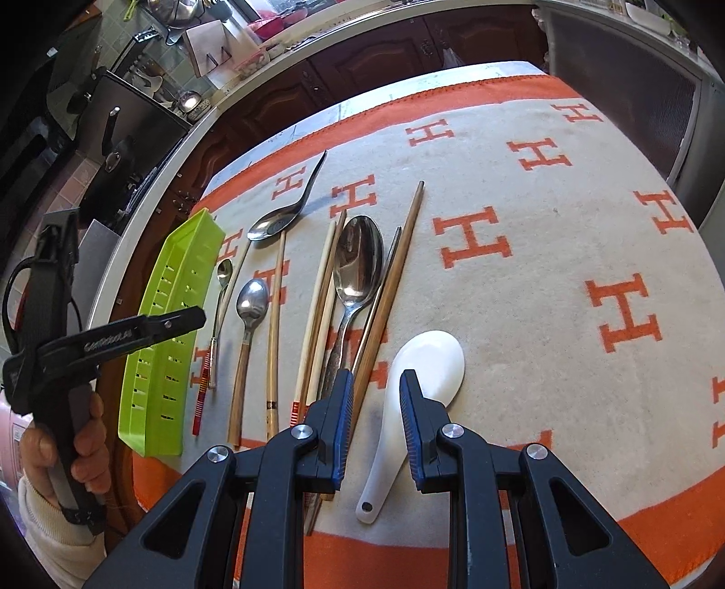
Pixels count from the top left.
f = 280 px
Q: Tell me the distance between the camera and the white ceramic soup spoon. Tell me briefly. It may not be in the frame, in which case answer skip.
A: Estimated at 0.142 meters.
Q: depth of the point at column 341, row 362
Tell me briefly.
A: Depth: 0.177 meters.
